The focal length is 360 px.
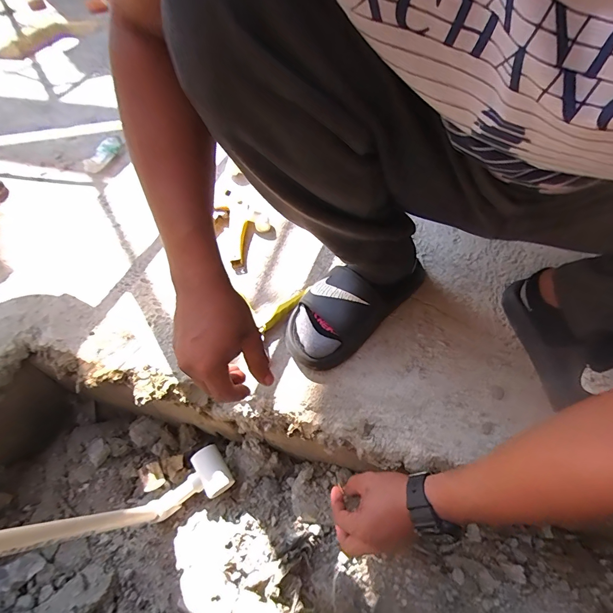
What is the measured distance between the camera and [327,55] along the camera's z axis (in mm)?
235

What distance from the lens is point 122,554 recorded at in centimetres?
51.5

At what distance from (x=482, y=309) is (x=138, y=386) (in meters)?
0.543

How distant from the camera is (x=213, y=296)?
35.4 cm

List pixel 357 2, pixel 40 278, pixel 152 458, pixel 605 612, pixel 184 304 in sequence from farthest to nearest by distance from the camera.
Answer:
pixel 40 278 > pixel 152 458 > pixel 605 612 > pixel 184 304 > pixel 357 2

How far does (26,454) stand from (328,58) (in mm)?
735

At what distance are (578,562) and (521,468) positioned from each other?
0.318 meters

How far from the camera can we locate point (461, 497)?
1.179 feet

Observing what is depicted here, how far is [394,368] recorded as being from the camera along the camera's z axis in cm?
52.1

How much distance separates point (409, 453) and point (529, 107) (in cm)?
39.4

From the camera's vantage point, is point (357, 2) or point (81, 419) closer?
point (357, 2)

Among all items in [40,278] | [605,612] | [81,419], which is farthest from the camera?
[40,278]

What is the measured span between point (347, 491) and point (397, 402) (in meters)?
0.135

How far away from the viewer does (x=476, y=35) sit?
20.0 cm

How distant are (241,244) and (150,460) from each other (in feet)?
1.354

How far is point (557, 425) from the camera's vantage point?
0.310 metres

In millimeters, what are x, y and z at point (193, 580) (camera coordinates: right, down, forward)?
(-157, 380, 500)

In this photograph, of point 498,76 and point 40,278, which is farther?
point 40,278

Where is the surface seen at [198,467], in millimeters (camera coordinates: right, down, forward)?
(-165, 246, 551)

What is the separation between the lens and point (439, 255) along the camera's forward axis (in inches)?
25.82

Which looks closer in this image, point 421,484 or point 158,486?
point 421,484

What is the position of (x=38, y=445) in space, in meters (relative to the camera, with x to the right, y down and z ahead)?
(-0.465, 0.240, 0.626)

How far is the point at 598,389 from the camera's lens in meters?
0.427
